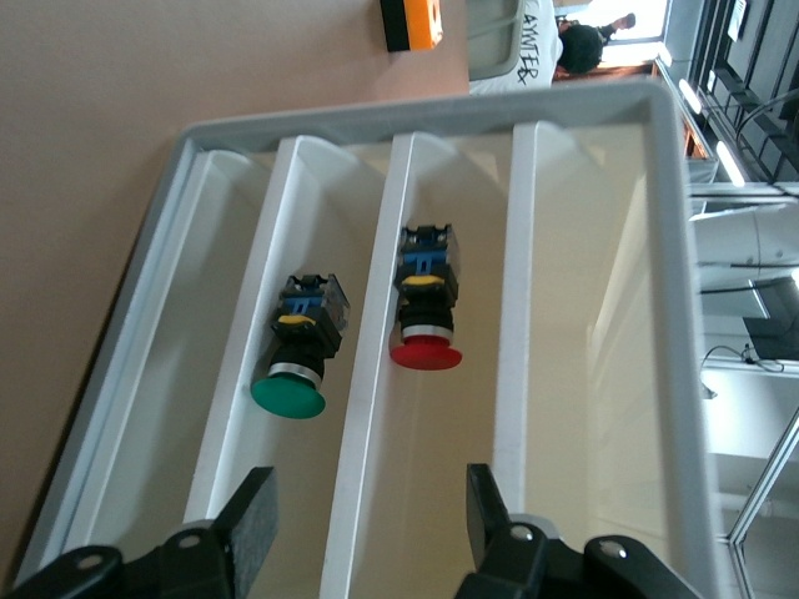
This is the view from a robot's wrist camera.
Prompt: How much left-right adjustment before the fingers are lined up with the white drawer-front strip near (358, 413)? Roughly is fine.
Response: 9 mm left

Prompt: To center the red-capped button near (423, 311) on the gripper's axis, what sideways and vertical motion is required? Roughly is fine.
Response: 20 mm right, then 52 mm up

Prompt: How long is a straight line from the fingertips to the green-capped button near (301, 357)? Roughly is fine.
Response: 95 mm

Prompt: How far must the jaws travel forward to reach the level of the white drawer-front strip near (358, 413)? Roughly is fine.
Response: 46 mm

